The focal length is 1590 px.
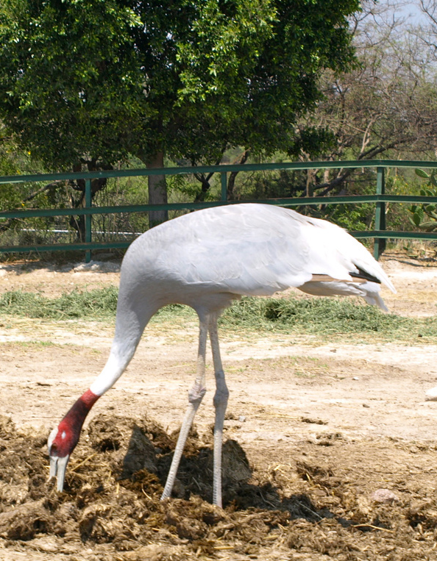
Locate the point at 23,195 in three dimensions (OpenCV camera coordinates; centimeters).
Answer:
(-368, -160, 2997)

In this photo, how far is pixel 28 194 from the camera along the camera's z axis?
30538 millimetres

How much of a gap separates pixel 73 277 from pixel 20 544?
55.4 feet

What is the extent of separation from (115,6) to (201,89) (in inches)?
80.6

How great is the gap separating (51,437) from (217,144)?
65.9ft

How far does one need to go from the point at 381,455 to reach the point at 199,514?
2.28m

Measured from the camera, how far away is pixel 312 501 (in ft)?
28.9

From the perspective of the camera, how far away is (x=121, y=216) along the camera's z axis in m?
29.2

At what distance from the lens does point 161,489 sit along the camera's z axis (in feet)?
29.5

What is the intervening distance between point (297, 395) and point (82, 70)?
12111 mm

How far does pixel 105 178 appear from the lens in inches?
1133

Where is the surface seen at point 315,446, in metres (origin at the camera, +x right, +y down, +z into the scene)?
(0.64, 1.10, 10.45)

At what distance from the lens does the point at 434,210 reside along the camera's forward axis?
2774 centimetres

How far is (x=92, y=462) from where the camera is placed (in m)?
9.43

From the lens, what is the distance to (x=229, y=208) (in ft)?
30.5

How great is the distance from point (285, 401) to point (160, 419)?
4.79 ft

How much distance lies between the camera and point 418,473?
964 centimetres

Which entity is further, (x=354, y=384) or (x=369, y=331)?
(x=369, y=331)

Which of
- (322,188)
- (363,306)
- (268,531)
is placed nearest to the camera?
(268,531)

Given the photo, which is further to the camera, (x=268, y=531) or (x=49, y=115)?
(x=49, y=115)

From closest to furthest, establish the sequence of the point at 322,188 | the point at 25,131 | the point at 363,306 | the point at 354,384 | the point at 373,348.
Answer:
the point at 354,384
the point at 373,348
the point at 363,306
the point at 25,131
the point at 322,188

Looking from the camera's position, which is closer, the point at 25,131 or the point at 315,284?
the point at 315,284

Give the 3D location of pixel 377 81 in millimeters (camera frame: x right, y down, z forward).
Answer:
(3988, -4991, 39790)
